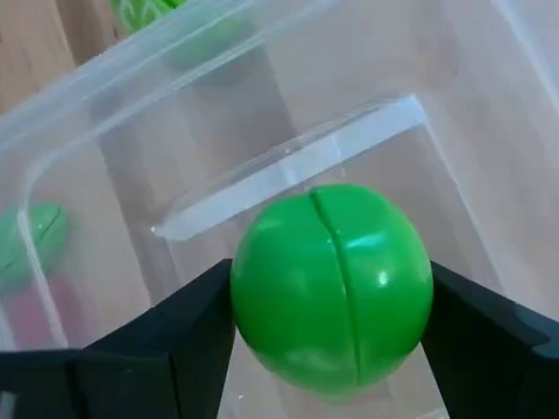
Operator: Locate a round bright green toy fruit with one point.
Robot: (332, 285)
